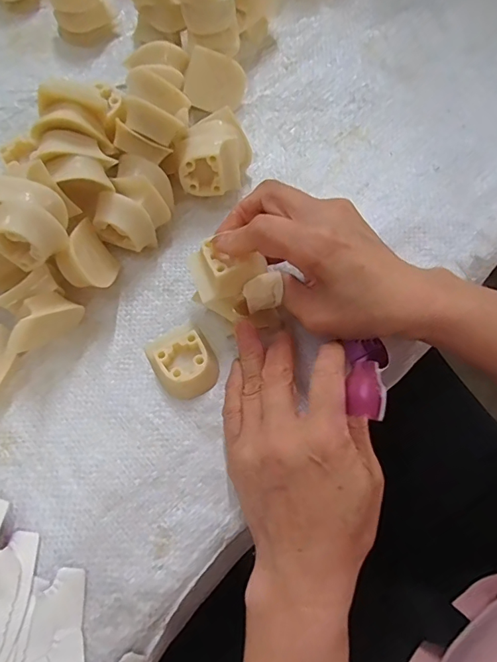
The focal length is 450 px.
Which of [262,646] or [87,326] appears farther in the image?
[87,326]

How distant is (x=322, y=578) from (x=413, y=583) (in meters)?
0.146

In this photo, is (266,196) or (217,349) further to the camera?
(217,349)

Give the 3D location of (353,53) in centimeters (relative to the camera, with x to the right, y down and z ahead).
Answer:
(8.7, -22.9, 37.5)

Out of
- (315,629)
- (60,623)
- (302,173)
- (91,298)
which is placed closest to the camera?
(315,629)

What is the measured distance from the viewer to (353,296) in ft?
0.799

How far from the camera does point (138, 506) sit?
0.878 ft

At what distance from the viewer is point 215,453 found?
27.9 centimetres

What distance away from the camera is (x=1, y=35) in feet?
1.296

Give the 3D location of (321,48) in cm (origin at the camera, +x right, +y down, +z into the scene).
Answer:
(6.1, -23.7, 38.0)

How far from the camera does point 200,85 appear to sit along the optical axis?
0.344 metres

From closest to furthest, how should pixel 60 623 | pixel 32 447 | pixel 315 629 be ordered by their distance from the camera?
1. pixel 315 629
2. pixel 60 623
3. pixel 32 447

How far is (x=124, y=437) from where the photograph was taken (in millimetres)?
282

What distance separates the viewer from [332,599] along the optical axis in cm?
21.8

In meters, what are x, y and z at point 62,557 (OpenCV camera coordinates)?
(-0.106, 0.129, 0.258)

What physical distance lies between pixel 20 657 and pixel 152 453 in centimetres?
12.1

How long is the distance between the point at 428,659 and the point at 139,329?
0.291 meters

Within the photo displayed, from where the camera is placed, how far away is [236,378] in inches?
10.94

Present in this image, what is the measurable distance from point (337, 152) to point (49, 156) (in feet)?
0.684

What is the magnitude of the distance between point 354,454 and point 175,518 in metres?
0.114

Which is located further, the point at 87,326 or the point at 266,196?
the point at 87,326

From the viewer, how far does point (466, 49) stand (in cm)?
37.6

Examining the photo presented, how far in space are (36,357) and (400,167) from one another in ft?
0.975
